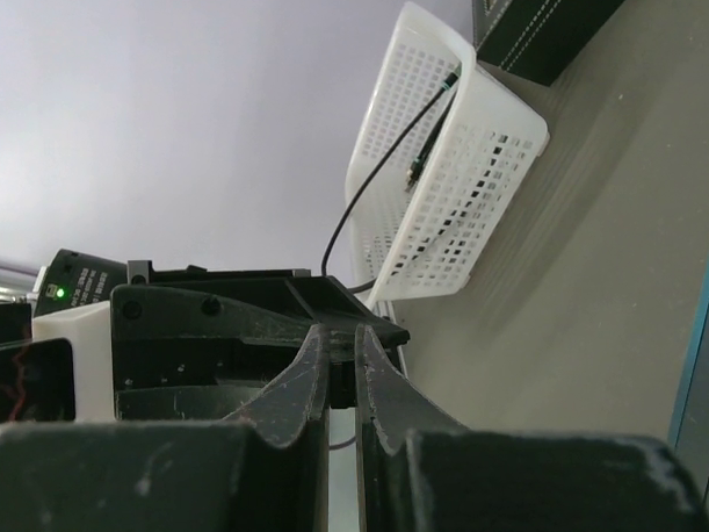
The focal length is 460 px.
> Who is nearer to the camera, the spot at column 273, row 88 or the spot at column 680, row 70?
the spot at column 680, row 70
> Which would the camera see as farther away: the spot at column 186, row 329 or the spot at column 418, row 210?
the spot at column 418, row 210
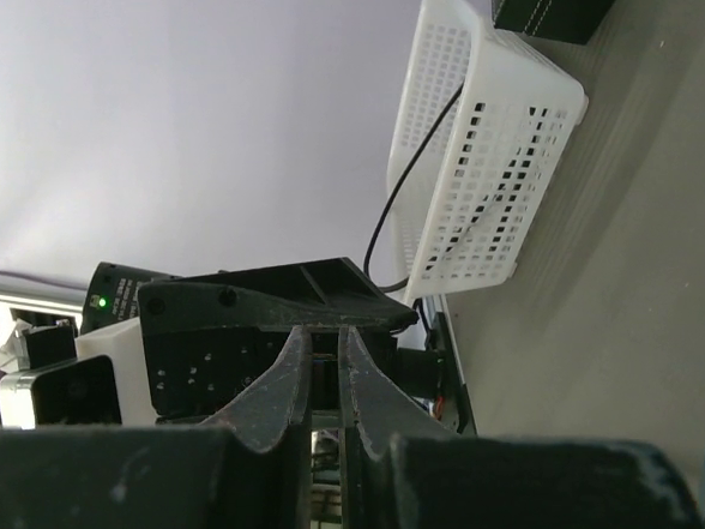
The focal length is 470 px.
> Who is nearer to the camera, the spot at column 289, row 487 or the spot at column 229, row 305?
the spot at column 289, row 487
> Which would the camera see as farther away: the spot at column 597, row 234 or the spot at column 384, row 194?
the spot at column 384, row 194
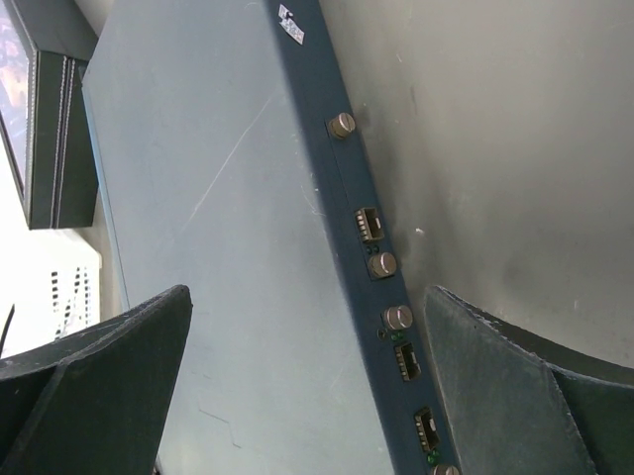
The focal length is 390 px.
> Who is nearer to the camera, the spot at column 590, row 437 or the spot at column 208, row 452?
the spot at column 590, row 437
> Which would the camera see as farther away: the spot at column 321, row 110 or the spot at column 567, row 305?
the spot at column 321, row 110
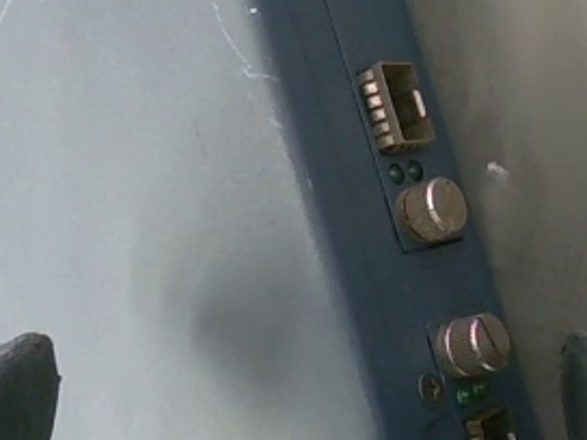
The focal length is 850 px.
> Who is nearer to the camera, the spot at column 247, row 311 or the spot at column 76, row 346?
the spot at column 247, row 311
